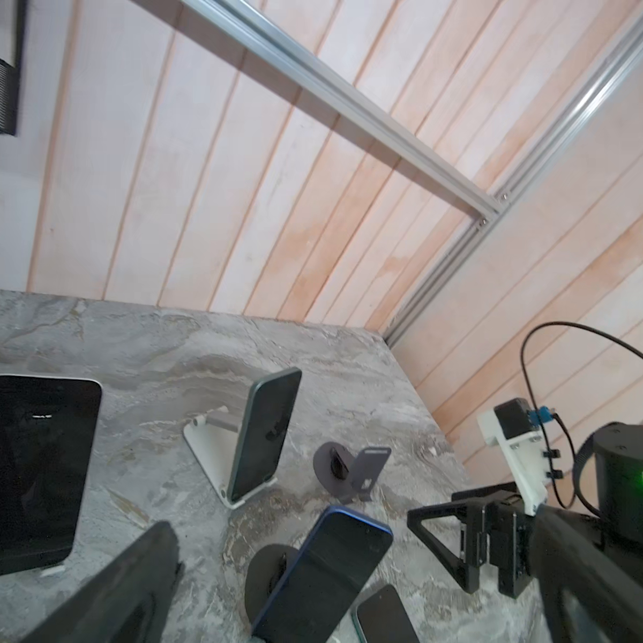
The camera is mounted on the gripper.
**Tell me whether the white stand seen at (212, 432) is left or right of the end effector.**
left

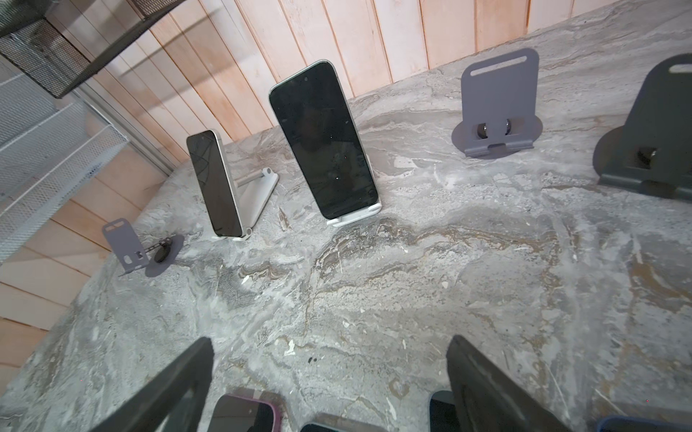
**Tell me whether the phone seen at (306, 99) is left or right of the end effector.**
left

